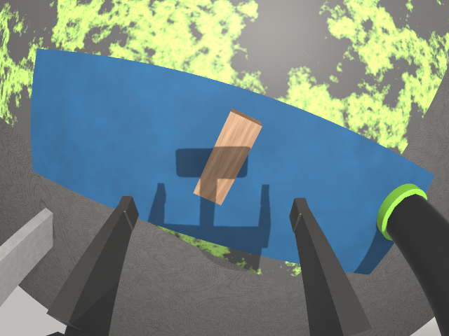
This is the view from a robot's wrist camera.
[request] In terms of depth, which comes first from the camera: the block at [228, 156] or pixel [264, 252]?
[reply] The block at [228, 156].
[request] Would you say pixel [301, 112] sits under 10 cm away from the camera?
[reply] No.
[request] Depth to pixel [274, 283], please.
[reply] About 158.2 cm.
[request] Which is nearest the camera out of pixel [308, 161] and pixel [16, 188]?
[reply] Pixel [308, 161].
